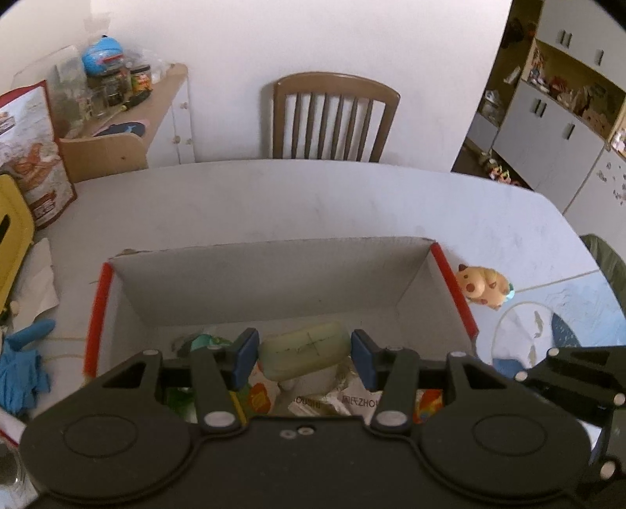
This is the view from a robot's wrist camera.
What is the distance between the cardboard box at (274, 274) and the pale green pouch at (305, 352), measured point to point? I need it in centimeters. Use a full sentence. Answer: The straight-line distance between the cardboard box at (274, 274) and the pale green pouch at (305, 352) is 11 centimetres.
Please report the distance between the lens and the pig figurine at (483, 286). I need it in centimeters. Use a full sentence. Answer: From where the picture was taken, the pig figurine at (483, 286) is about 31 centimetres away.
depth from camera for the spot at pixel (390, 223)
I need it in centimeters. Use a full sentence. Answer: In this image, the depth of the spot at pixel (390, 223) is roughly 41 centimetres.
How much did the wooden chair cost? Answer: The photo doesn't show the chair's price, so I can't tell.
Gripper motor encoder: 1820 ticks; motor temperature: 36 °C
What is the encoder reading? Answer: 1820 ticks
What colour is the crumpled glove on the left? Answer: The glove is blue.
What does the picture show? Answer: A black robotic gripper holds a pale green object over an open white box with red edges on a table, with a small pig figurine beside the box and a wooden chair behind the table.
